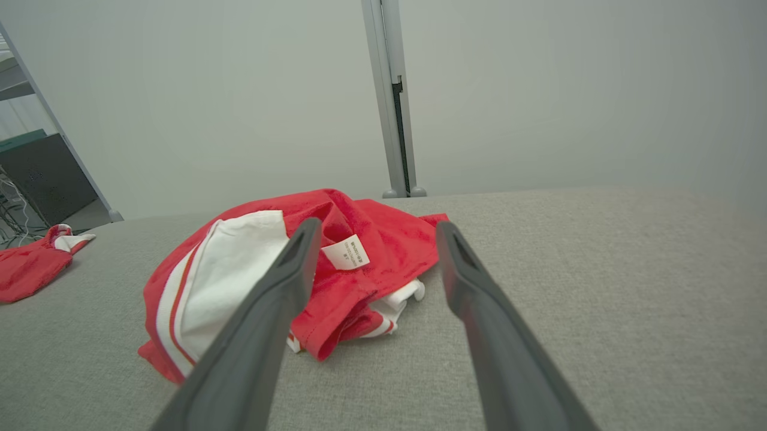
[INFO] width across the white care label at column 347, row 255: 1.1 in.
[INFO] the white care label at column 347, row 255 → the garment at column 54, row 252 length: 18.3 in.
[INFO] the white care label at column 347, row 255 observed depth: 8.8 in.
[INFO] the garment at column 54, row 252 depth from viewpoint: 15.3 in.
